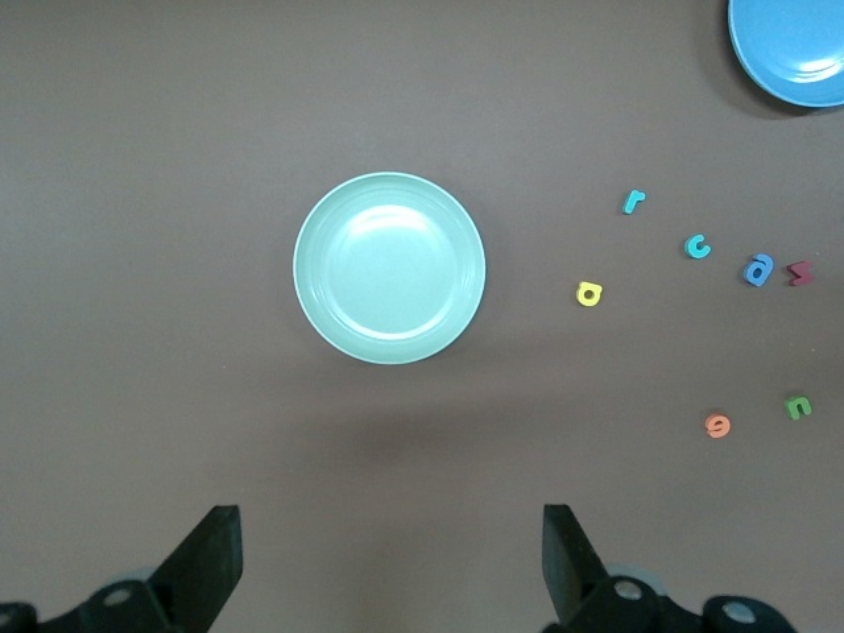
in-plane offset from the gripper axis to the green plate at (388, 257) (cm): 3.1 left, 9.7 up
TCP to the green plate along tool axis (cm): 38.9
